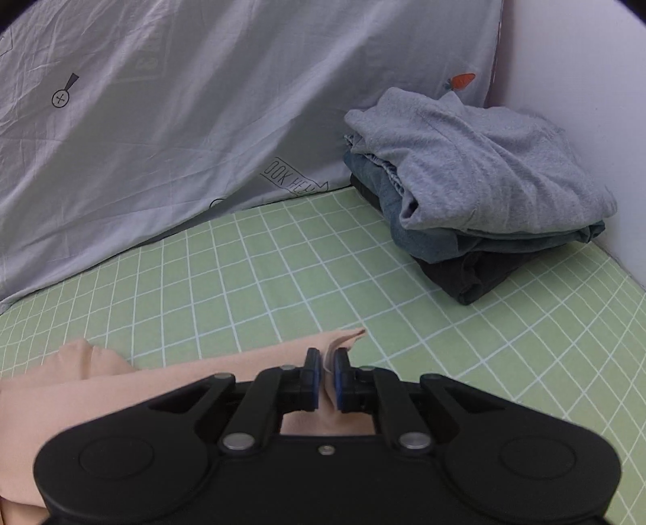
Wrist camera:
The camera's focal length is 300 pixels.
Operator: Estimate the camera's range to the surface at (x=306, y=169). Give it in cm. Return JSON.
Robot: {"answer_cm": 43.4}
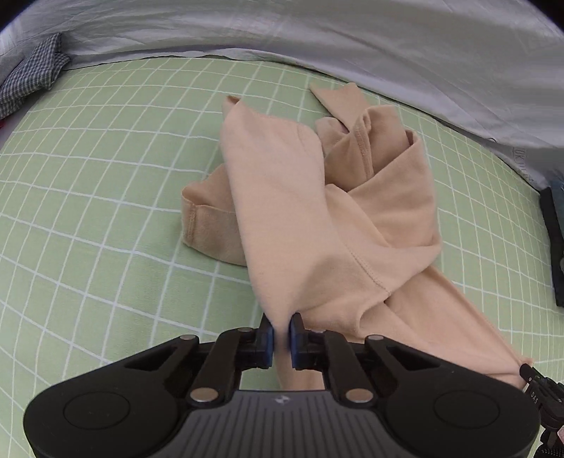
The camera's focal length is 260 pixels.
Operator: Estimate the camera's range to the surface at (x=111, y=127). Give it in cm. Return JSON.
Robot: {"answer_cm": 24.4}
